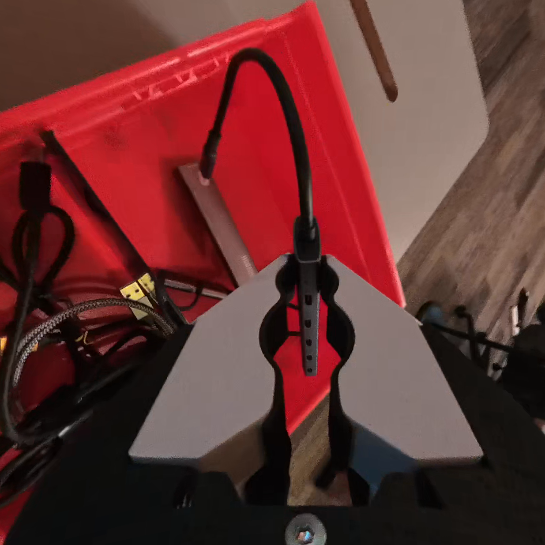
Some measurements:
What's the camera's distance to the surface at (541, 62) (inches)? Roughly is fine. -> 80
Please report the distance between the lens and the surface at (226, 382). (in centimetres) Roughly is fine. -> 8
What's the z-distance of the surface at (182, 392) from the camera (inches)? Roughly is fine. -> 3
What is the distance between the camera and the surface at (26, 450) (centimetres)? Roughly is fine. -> 20
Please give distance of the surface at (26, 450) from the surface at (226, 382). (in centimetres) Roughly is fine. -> 18
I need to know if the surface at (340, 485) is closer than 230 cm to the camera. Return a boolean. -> True
